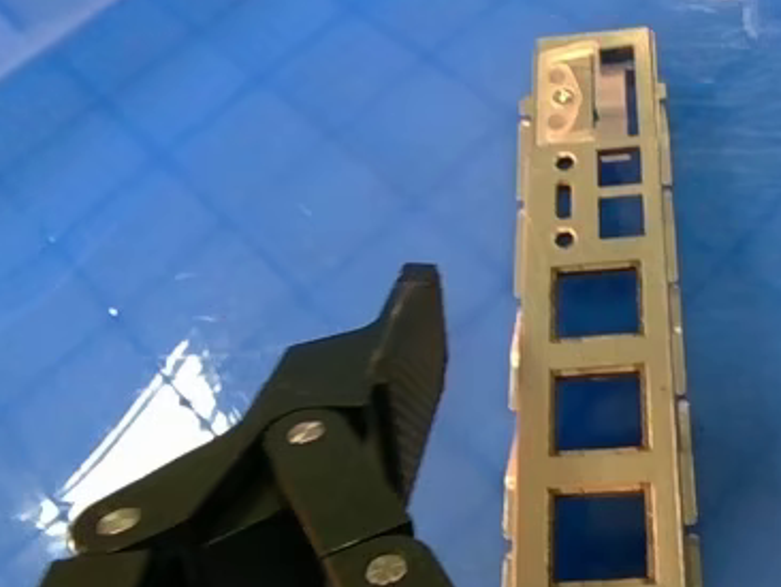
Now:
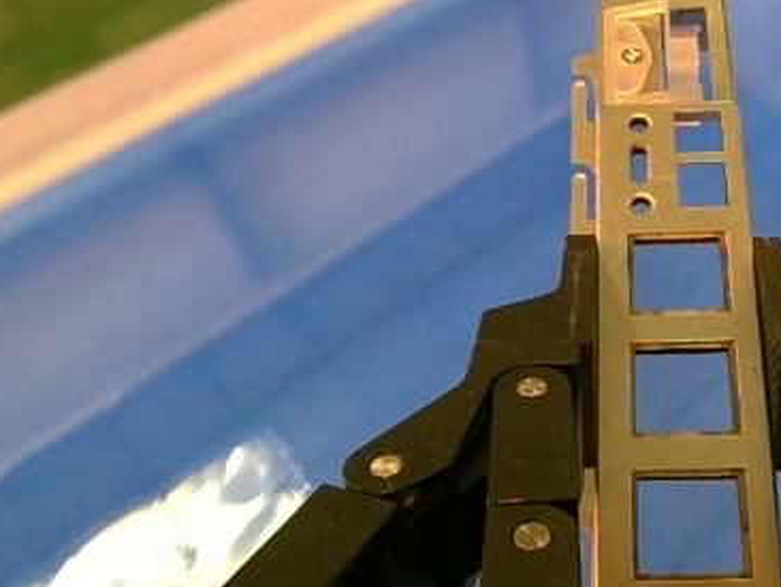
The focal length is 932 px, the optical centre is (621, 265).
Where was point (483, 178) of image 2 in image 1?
out of view
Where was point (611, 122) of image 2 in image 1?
moved
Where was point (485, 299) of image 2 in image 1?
[289, 28]
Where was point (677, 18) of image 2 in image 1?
moved
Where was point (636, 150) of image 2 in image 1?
moved
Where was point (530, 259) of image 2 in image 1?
out of view
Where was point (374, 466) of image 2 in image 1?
on the gripper
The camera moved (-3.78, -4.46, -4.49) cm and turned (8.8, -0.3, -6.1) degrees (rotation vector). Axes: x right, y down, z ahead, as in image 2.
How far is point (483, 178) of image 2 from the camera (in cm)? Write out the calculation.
Match in image 1: out of view, so can't triangulate
Depth by eye ≈ 33.3 cm
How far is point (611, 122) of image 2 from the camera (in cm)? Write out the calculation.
Match in image 1: it moved, so can't triangulate
Depth by eye ≈ 17.3 cm
